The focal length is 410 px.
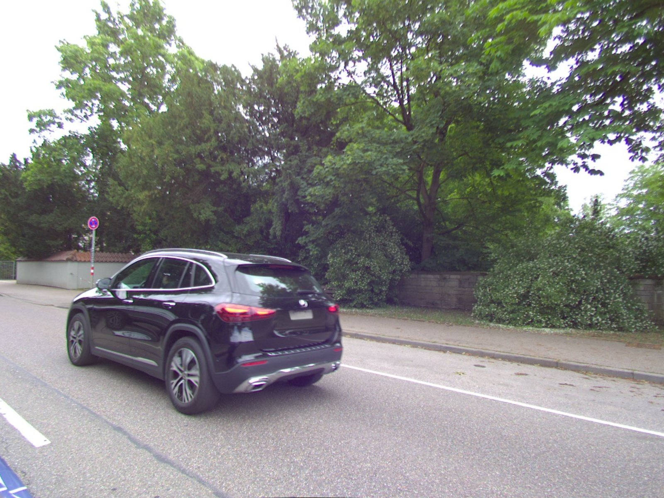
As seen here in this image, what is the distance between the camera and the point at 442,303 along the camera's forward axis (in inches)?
584

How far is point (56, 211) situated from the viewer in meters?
21.2

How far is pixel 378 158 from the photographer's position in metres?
10.3

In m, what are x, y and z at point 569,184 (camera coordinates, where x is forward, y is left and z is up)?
(15.43, -8.60, 2.27)

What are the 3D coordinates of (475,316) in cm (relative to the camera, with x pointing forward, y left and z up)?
(1216, -413, -187)

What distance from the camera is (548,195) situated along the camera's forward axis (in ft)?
53.2

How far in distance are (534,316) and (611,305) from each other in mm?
1894

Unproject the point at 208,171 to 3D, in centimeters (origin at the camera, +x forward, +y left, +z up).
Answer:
(1749, 529, 322)

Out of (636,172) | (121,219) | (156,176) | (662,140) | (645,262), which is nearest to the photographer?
(645,262)

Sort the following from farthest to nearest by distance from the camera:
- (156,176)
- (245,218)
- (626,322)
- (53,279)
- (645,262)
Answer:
(53,279) → (245,218) → (156,176) → (645,262) → (626,322)

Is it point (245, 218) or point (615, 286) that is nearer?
point (615, 286)

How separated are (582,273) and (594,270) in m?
0.57

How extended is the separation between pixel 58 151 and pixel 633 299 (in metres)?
23.6

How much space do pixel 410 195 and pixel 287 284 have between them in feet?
44.0

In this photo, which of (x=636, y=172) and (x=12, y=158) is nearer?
(x=12, y=158)

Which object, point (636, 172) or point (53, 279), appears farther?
point (636, 172)

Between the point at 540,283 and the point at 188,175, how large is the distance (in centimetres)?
1498

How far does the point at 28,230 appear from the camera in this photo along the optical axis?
22117 millimetres

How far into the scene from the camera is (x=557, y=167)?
11473 millimetres

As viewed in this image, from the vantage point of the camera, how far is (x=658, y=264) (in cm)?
1178

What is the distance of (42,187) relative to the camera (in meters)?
21.2

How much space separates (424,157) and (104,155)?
61.4 ft

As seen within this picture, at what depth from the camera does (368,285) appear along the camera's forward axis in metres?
3.58
